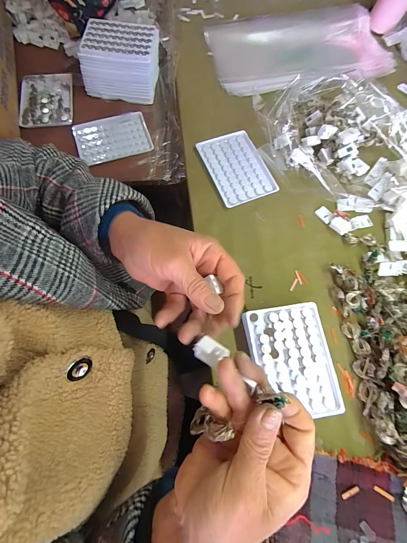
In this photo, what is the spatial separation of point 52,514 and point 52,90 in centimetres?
63.3

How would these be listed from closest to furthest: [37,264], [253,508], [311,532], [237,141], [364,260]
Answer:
[253,508] → [37,264] → [311,532] → [364,260] → [237,141]

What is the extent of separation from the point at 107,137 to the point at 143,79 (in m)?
0.124

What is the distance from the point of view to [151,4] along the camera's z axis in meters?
0.593

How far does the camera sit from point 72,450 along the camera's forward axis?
0.790 ft

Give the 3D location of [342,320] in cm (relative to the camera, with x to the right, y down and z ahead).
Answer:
(19.5, 6.7, 39.6)

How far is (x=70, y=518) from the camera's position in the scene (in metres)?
0.220

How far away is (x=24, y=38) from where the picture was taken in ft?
1.805

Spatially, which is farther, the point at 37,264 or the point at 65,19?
the point at 65,19

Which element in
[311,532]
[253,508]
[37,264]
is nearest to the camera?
[253,508]

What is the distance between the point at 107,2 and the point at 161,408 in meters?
0.760

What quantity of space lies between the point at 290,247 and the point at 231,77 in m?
0.346

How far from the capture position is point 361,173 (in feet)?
1.490

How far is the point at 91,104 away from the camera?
52.8cm

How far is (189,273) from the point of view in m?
0.239

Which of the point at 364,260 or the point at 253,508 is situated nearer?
the point at 253,508

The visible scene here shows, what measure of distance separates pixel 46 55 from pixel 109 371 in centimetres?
68.4

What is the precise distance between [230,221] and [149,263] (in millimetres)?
216

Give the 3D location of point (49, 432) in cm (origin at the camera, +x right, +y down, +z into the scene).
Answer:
(-12.2, 12.7, 23.3)

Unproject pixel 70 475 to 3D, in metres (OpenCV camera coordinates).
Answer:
(-0.103, 0.156, 0.228)

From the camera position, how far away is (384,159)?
0.463 meters

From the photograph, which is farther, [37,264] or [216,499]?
[37,264]

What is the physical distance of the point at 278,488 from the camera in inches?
7.71
